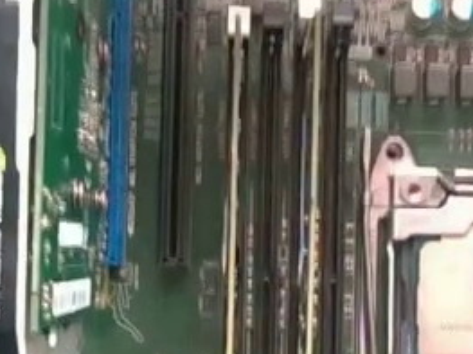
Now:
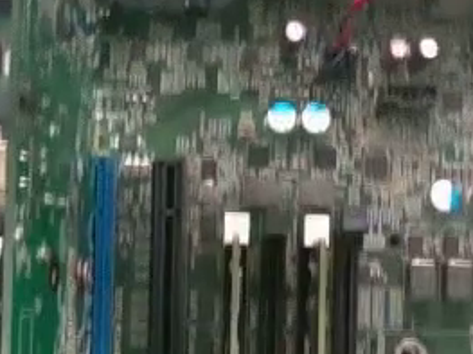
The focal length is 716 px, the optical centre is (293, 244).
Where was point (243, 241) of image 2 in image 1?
[245, 32]
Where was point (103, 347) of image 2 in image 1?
[120, 138]
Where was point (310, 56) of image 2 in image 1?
out of view
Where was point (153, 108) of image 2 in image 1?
out of view
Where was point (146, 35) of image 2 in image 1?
out of view
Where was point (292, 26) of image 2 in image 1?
out of view
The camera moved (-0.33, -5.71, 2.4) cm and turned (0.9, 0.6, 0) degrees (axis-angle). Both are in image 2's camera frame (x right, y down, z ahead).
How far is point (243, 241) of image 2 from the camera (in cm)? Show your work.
Same point in image 1: (245, 32)
Lens distortion: small
Without the rotation = (245, 32) rotated by (-0.9, -0.6, 0) degrees = (238, 44)
Parallax in y = 44 - 241 = -197 px
Pixels from centre = 44 - 244 = -200 px
Depth = (focal length * move down - pixels from centre * move ahead) / parallax = (716 * (-5.71) - (-200) * 2.4) / (-197) = (-4088.36 - (-480)) / (-197) = -3608.36 / (-197) = 18.3 cm
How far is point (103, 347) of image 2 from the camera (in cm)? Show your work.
Same point in image 1: (120, 138)
Lens distortion: small
Without the rotation = (120, 138) rotated by (-0.9, -0.6, 0) degrees = (112, 149)
Parallax in y = 149 - 347 = -198 px
Pixels from centre = 149 - 244 = -95 px
Depth = (focal length * move down - pixels from centre * move ahead) / parallax = (716 * (-5.71) - (-95) * 2.4) / (-198) = (-4088.36 - (-228)) / (-198) = -3860.36 / (-198) = 19.5 cm
